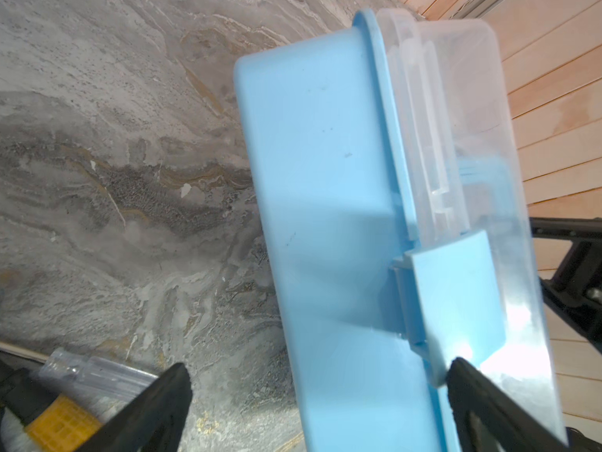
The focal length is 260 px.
Input: If the image were cropped to keep only x >= width / 2, would the yellow handle seen at 60,424 be cut out?
Output: yes
Input: Name the side of the blue latch seen at 453,296 where the yellow handle seen at 60,424 is, right or left.
Output: left
